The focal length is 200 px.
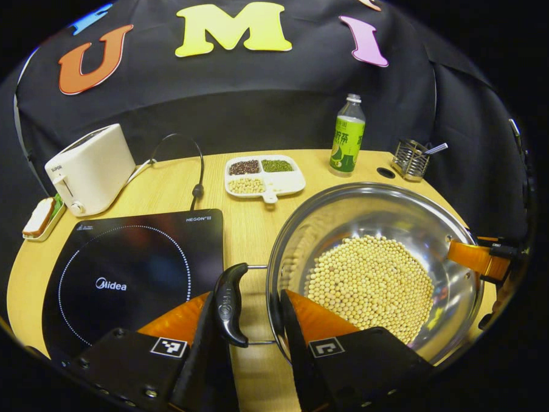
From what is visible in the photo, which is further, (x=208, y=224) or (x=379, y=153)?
(x=379, y=153)

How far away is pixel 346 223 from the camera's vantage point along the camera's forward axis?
21.9cm

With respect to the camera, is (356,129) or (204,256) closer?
(204,256)

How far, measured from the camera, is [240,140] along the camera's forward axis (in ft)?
1.964

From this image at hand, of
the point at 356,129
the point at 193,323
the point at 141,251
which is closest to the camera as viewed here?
the point at 193,323

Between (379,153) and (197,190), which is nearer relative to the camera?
(197,190)

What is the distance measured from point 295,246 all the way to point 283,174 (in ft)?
0.704

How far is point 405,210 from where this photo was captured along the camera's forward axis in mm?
209

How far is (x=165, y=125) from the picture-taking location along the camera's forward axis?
0.486 meters

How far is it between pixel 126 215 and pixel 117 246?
14.1 cm

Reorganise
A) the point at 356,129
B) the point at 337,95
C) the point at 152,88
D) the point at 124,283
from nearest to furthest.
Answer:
the point at 124,283, the point at 356,129, the point at 152,88, the point at 337,95

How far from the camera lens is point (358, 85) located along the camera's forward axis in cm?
49.0

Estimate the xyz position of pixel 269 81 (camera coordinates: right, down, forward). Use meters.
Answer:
(-0.004, -0.436, 0.485)

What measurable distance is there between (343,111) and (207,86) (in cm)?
40.7

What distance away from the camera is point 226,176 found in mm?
356

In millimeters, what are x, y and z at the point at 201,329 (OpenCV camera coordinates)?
(-37, 75, 79)

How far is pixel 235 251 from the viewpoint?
0.237 m

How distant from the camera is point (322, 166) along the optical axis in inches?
16.98

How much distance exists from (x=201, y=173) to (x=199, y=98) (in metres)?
0.306

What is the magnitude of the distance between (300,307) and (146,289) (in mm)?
142

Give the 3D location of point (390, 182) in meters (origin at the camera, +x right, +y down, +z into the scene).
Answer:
(0.267, -0.062, 0.386)

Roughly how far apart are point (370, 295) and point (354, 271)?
0.038 meters

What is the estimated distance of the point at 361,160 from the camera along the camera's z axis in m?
0.462
